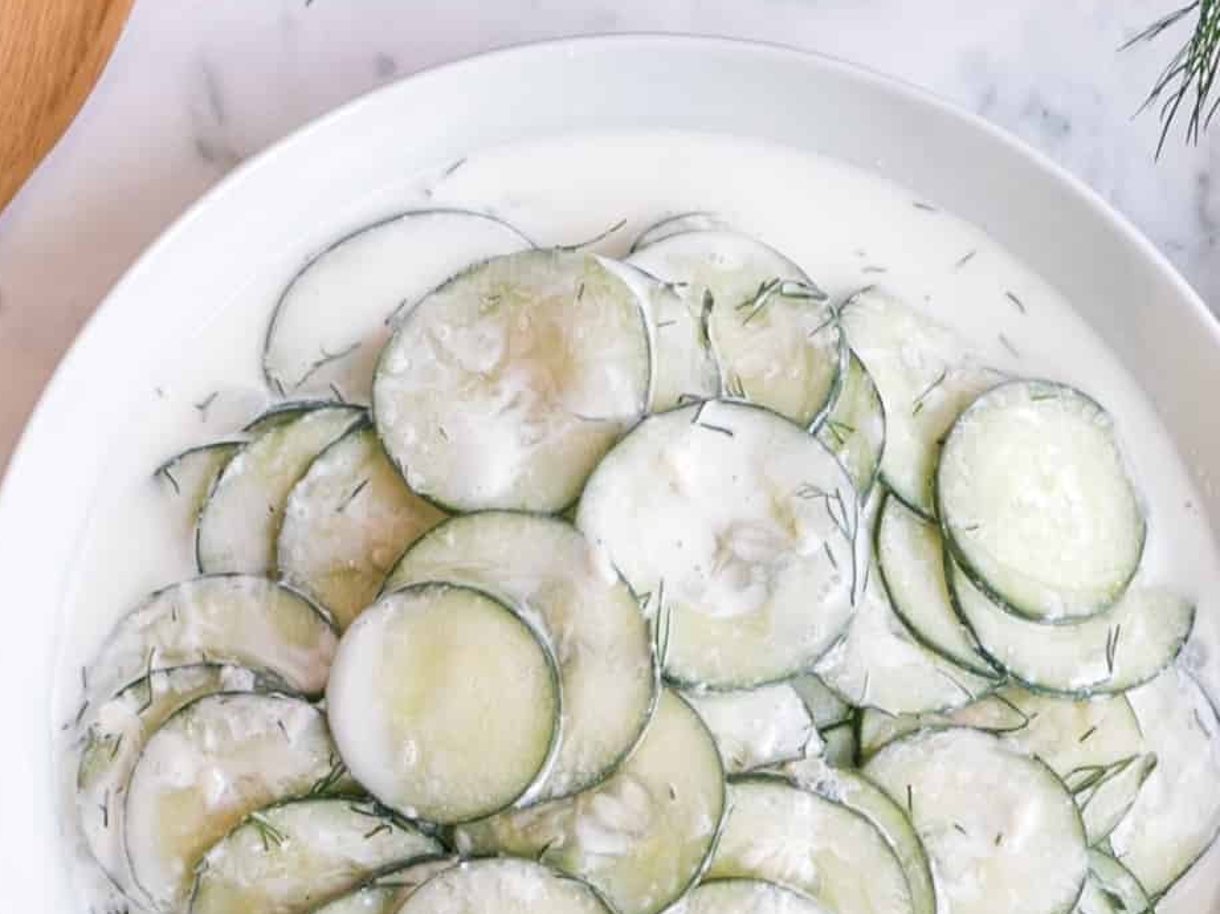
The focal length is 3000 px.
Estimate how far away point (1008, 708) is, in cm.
51.9
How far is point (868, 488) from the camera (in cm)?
51.3
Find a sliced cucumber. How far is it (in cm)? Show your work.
Location: (730, 541)
Edges: (653, 413), (804, 666)
Size in pixels = sqrt((804 - 653)^2 + (666 - 413)^2) = 295 px
Physical size ≈ 4.9 cm
Depth = focal length * physical size / size in pixels = 3000 * 4.9 / 295 = 49.8 cm
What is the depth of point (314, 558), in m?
0.51
